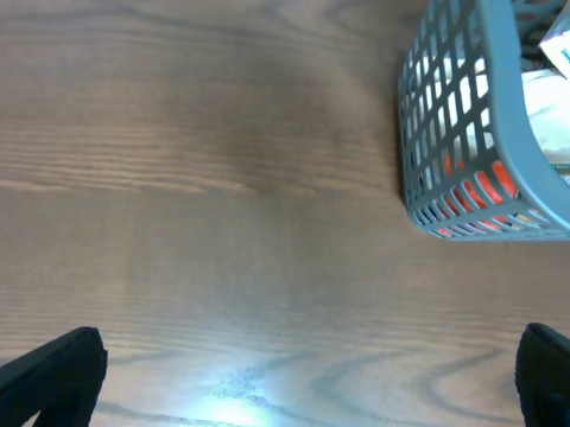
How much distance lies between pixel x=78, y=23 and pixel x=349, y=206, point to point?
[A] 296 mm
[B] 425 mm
B
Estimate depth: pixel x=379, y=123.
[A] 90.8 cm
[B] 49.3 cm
B
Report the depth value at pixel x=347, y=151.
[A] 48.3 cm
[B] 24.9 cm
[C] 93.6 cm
A
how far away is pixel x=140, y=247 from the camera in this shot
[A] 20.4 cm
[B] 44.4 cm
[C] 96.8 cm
B
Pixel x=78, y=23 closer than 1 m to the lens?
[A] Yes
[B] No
A
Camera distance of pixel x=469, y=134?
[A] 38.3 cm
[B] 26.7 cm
B
